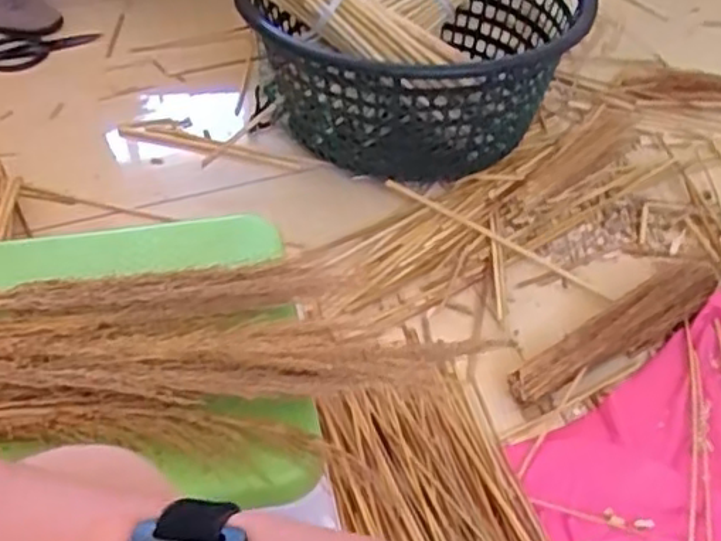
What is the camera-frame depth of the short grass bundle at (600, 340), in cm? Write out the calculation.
Edge pixels: (520, 404), (713, 267)
True span across the line of sight: about 28.3 cm
Span in pixels = sqrt((713 - 520)^2 + (404 - 267)^2) = 237 px
Focal length: about 790 px
Depth = focal length * true span / span in pixels = 790 * 28.3 / 237 = 94.3 cm
